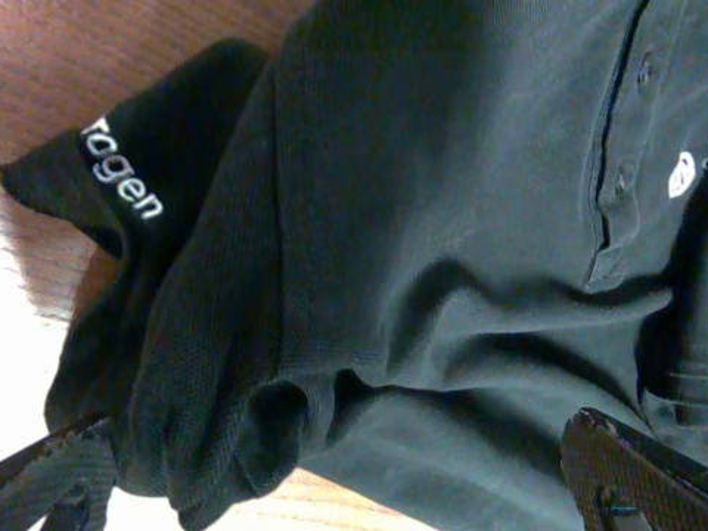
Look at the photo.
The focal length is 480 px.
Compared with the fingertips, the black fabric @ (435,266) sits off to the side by 3.4 cm to the right.
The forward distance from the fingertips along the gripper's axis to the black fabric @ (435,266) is 8.4 cm.
